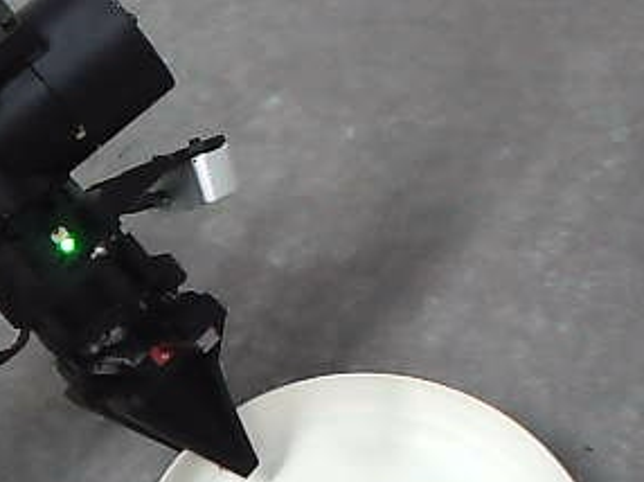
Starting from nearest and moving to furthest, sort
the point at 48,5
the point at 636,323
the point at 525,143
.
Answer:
the point at 48,5 → the point at 636,323 → the point at 525,143

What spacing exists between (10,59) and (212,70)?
0.48 m

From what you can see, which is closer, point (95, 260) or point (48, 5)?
point (48, 5)

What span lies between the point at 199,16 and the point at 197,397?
544mm

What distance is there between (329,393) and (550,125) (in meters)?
0.28

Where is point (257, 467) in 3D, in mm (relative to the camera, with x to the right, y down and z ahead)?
(-30, 107, 471)

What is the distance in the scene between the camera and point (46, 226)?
387 millimetres

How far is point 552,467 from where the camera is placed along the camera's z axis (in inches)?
17.71

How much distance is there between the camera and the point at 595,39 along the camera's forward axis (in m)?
0.75

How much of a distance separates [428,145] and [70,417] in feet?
0.99

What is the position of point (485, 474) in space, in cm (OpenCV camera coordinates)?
(7.6, 10.8, 47.1)

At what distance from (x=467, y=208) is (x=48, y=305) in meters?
0.32

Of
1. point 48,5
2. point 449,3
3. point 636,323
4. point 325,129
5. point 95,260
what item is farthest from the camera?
point 449,3

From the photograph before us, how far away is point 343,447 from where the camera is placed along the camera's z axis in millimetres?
494

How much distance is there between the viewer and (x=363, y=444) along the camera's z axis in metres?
0.49

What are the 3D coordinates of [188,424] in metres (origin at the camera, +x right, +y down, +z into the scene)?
(-0.058, 0.080, 0.436)

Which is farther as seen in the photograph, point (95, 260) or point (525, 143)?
point (525, 143)

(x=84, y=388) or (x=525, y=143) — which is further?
(x=525, y=143)

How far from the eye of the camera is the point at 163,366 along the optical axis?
1.380 feet

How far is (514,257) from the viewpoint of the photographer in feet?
1.97

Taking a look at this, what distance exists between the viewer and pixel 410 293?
1.949 feet

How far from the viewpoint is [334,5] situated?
87.3 cm

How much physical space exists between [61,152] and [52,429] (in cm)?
23.9
